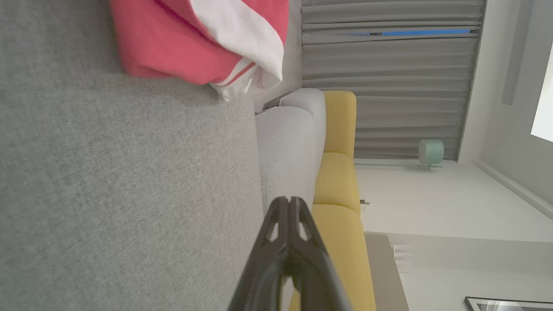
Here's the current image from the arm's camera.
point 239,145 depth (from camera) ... 29.8 centimetres
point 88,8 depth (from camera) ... 12.5 centimetres
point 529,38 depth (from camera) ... 266.9 centimetres
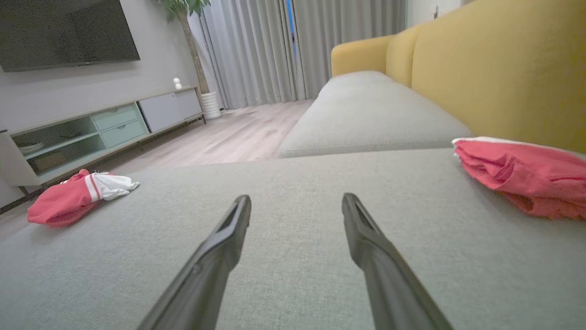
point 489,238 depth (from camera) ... 21.1 centimetres
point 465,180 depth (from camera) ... 30.0 centimetres
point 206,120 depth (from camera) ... 332.5 centimetres
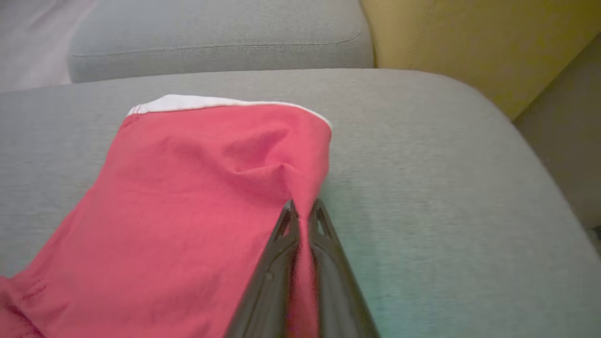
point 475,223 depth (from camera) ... 16.9 centimetres
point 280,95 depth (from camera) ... 25.3 centimetres
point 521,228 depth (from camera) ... 16.9 centimetres
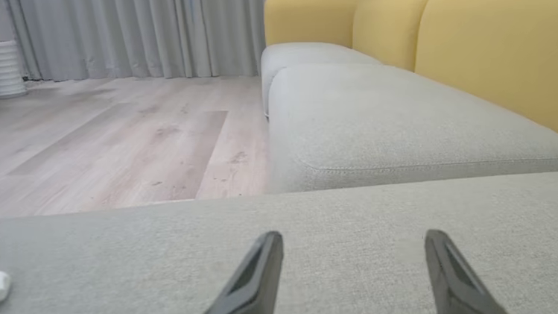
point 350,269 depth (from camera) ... 22.8 centimetres
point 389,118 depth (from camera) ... 66.4 centimetres
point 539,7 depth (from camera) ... 78.0 centimetres
